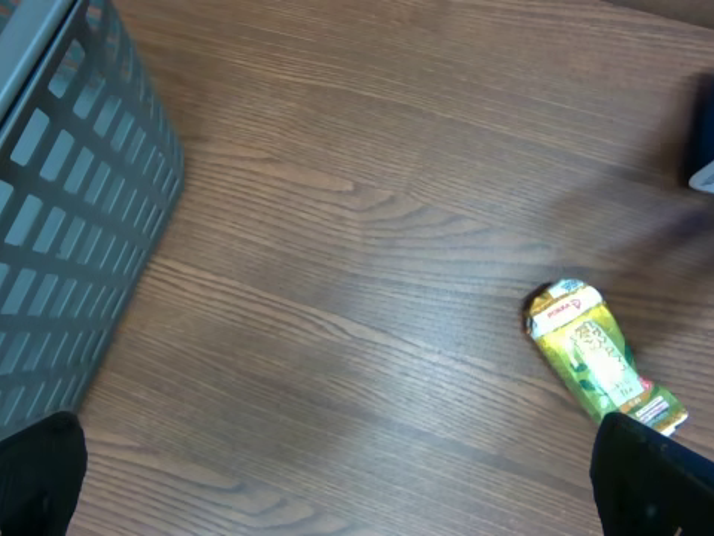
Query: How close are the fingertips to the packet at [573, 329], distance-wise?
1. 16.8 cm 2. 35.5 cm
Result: 2
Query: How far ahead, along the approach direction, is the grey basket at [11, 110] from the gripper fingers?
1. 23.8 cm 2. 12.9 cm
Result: 2
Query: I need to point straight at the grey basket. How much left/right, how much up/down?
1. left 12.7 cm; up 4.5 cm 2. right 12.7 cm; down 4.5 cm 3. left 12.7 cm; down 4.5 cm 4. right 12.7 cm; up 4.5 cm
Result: 1
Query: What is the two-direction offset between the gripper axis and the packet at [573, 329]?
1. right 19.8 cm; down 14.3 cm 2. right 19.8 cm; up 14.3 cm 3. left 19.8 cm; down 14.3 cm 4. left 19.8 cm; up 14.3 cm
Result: 1
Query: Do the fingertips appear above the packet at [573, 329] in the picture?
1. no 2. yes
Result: 1
